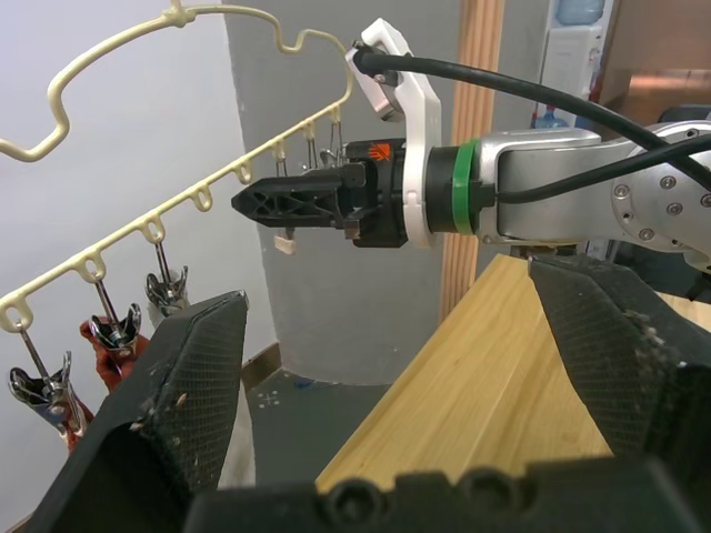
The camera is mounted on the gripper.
I'd like the distance from the camera to the surface at (522, 424).
Answer:
about 41 cm
From the camera's point of view, is the surface at (637, 127) or the surface at (528, 321) farther away?
Answer:
the surface at (528, 321)
I'm wondering how far the surface at (522, 424) is from the surface at (519, 300).
Answer:
about 21 cm
From where this photo was taken, how far away is the surface at (628, 131)?
Answer:
about 16 cm
Which would the camera see as farther away: the surface at (519, 300) or the surface at (199, 345)?
Answer:
the surface at (519, 300)
